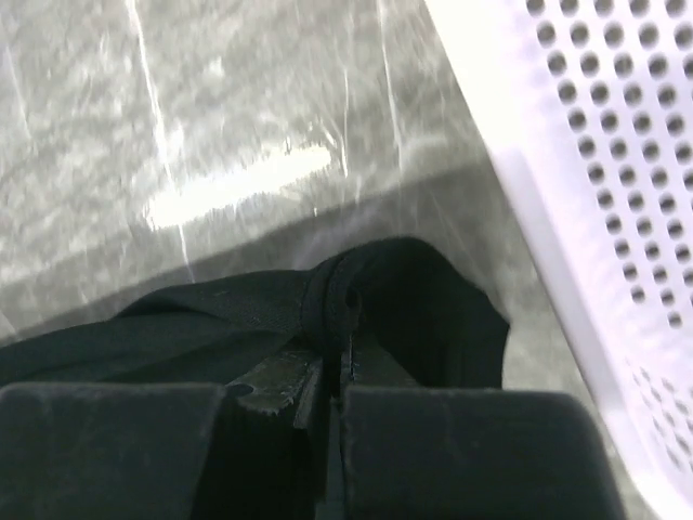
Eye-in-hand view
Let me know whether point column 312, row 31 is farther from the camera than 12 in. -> no
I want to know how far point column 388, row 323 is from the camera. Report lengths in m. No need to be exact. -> 0.18 m
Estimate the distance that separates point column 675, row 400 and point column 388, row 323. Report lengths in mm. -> 125 mm
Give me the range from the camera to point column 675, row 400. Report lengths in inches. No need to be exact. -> 7 in
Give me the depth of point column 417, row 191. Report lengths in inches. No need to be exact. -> 8 in
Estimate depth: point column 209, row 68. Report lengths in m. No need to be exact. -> 0.20 m
